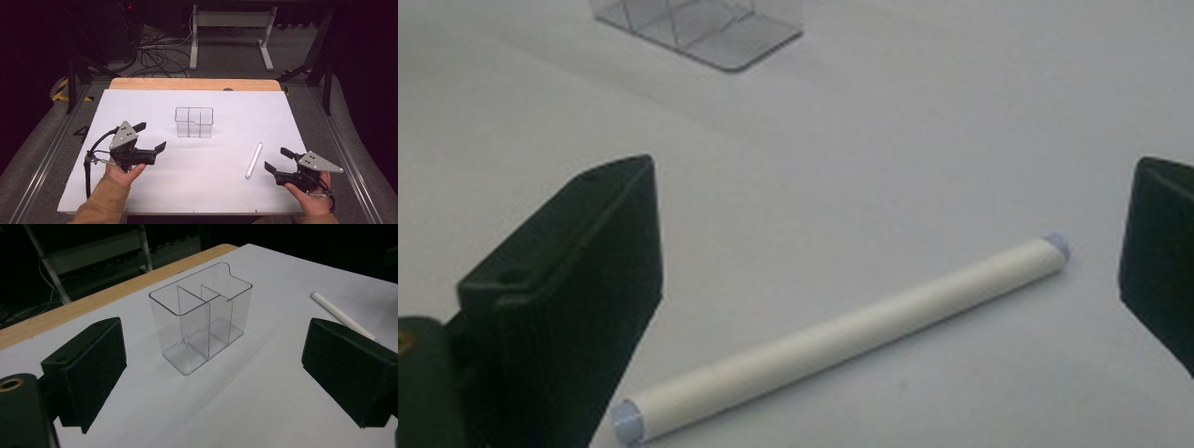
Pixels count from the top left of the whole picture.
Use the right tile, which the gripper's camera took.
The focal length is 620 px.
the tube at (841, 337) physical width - 13 millimetres.
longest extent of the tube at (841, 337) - 143 millimetres.
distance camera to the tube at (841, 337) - 178 millimetres.
